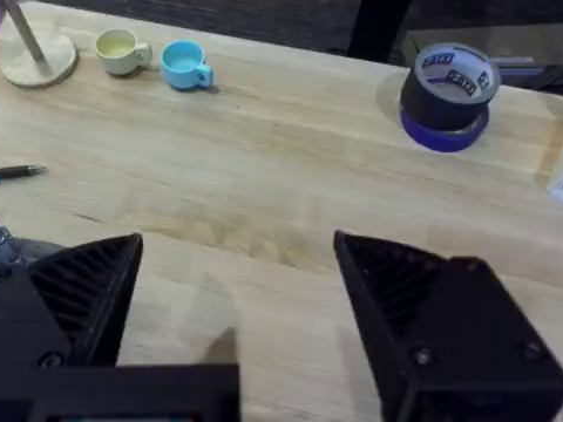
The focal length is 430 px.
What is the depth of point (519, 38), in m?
1.742
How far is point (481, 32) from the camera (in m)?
1.759
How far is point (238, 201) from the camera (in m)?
0.485
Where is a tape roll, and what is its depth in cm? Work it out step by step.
Position in the image: (453, 82)
Edges: (429, 128), (470, 47)
Apparent size = √((470 − 429)² + (128 − 47)²) = 91 px
Actual size ≈ 10.5 cm
Distance = focal length × actual size ÷ apparent size = 430 × 10.5 ÷ 91 = 49.6 cm
